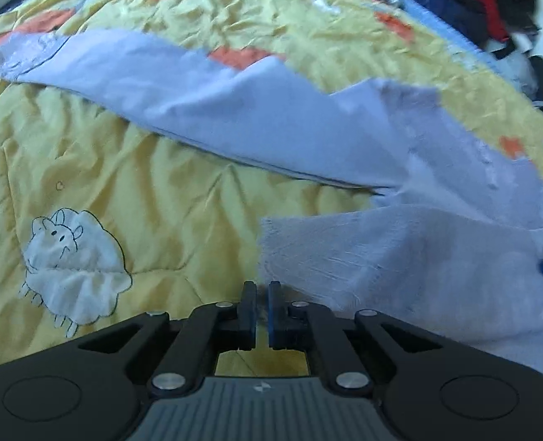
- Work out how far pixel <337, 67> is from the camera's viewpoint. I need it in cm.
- Approximately 30.0 centimeters.
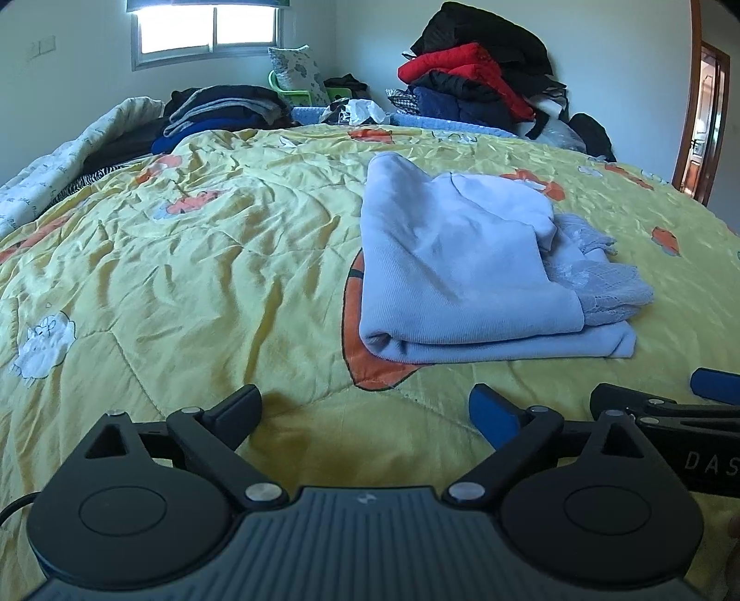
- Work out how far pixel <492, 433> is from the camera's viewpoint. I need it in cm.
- Approximately 11.9 centimeters.
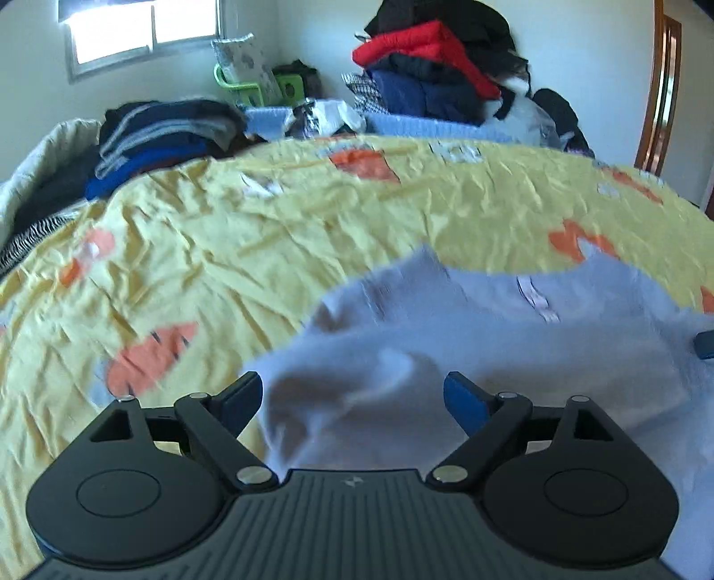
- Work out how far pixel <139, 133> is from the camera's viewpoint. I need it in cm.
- Approximately 43.2 centimeters.
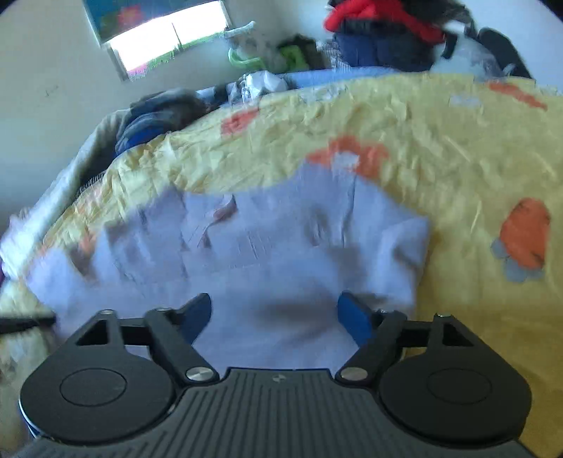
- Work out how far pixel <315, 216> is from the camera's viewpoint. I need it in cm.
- Approximately 20.9 centimeters.
